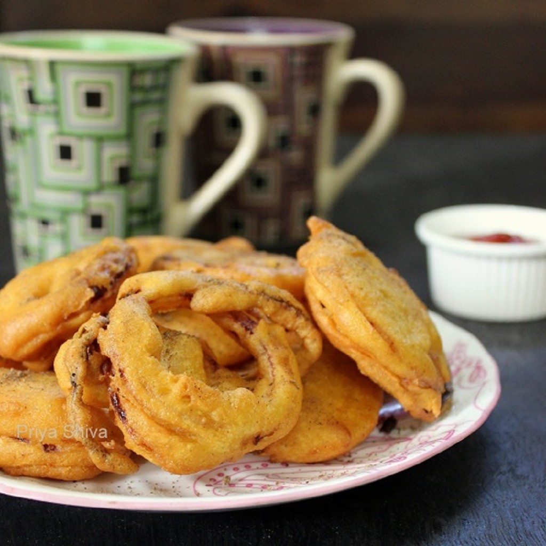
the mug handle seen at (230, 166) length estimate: 7 cm
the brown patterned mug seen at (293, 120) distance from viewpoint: 64 cm
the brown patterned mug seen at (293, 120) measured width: 9 cm
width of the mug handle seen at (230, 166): 4 cm
